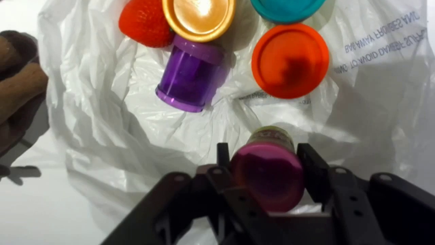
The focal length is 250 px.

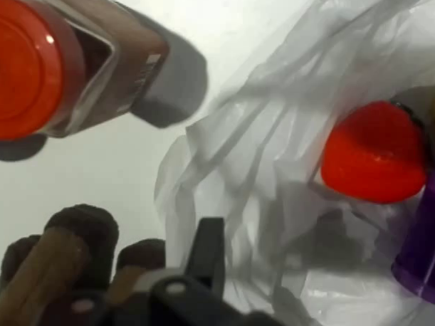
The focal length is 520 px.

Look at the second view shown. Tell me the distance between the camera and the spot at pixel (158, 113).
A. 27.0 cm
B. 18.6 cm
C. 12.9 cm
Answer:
A
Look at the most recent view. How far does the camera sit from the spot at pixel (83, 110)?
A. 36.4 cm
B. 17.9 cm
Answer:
B
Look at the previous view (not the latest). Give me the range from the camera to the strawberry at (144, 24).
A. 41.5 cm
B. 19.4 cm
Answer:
B
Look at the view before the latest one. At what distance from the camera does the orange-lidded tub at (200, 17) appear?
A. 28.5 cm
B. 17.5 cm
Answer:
B
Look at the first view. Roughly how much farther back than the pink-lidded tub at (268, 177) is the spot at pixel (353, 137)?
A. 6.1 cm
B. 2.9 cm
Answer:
A
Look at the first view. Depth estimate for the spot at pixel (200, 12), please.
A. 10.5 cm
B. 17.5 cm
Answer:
B
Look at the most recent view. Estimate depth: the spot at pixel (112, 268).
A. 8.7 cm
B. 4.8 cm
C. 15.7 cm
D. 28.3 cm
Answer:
D
